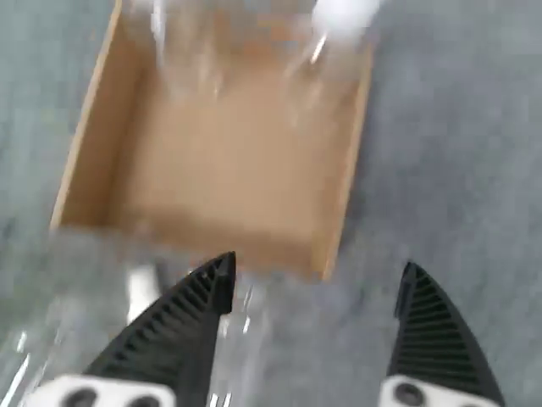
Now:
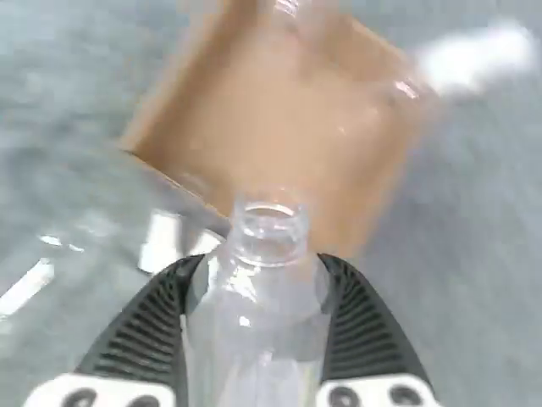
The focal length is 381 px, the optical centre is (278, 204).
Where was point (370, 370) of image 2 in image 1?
on the gripper
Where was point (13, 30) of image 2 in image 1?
out of view
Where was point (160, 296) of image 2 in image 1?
on the gripper
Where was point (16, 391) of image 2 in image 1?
out of view
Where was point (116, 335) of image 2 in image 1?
on the gripper
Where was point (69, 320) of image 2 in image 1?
out of view
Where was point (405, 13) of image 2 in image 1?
out of view
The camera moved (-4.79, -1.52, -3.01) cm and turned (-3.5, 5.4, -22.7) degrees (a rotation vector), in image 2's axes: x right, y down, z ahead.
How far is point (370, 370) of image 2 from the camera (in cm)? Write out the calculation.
Same point in image 1: it moves with the camera, so can't triangulate
Depth by eye ≈ 8.8 cm
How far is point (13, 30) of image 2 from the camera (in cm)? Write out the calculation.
Same point in image 1: out of view, so can't triangulate
Depth by eye ≈ 28.8 cm
